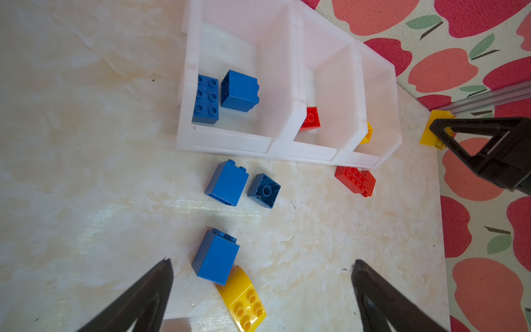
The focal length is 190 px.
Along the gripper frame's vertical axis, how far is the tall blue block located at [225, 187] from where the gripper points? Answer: down by 2.5 cm
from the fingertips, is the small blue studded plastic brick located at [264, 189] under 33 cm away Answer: yes
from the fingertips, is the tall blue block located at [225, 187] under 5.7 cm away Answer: no
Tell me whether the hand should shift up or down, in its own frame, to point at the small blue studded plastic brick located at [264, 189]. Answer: down
